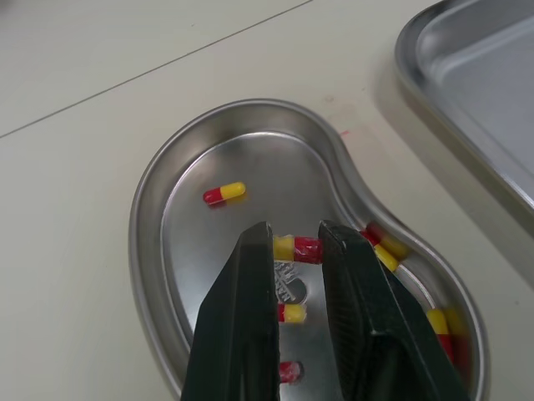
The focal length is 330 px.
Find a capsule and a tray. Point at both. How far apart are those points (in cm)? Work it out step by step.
Capsule: at (225, 192), depth ≈ 17.2 cm
Tray: at (271, 145), depth ≈ 18.1 cm
Offset in the image plane ≈ 3.5 cm
Depth offset = 18.1 - 17.2 = 0.9 cm
Straight-line distance = sqrt(offset in the image plane^2 + depth offset^2) = sqrt(3.5^2 + 0.9^2) = 3.6 cm
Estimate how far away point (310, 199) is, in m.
0.165
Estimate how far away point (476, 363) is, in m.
0.107
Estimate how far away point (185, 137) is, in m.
0.178
